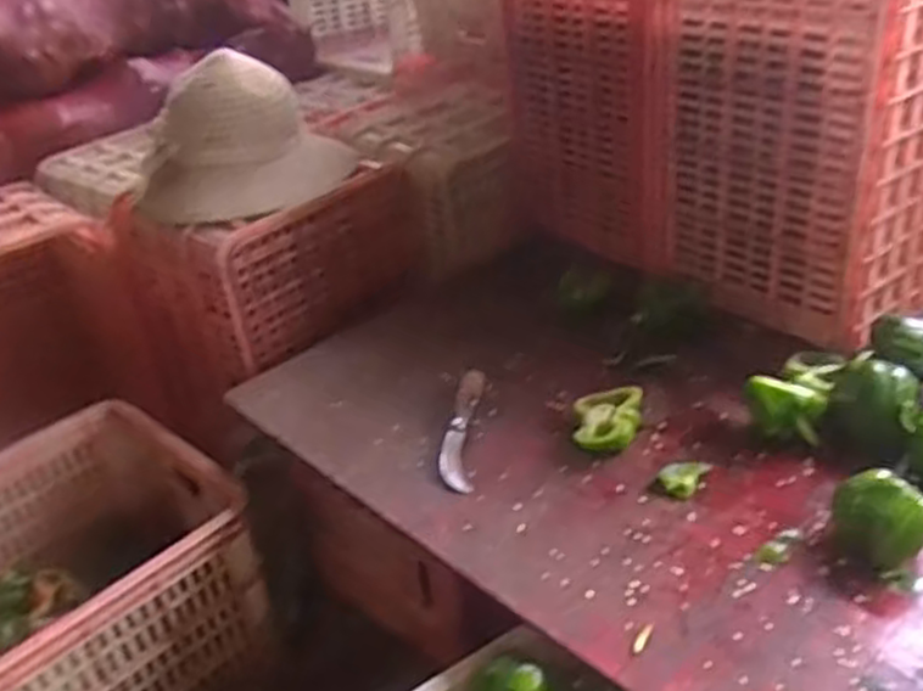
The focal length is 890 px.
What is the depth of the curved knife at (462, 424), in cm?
97.8
